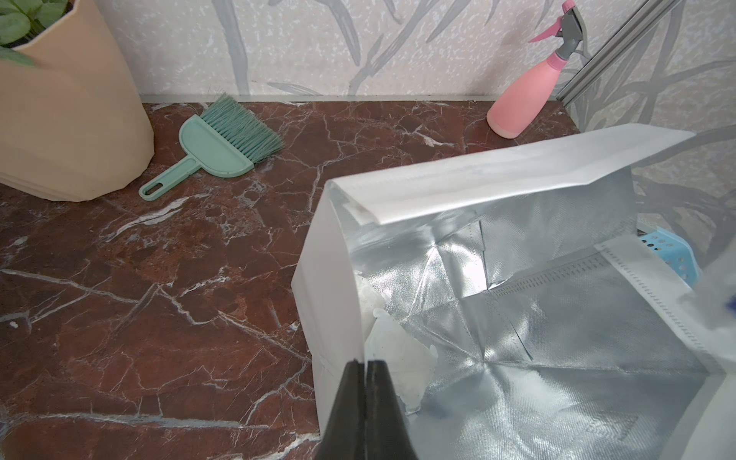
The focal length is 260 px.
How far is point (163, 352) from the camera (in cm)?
28.3
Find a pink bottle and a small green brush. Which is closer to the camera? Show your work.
Pink bottle: pixel (512, 112), depth ≈ 52.2 cm
Small green brush: pixel (226, 139), depth ≈ 39.4 cm
Depths: 39.4 < 52.2
Closer to the camera: small green brush
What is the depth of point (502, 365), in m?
0.330
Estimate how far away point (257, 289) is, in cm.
33.0
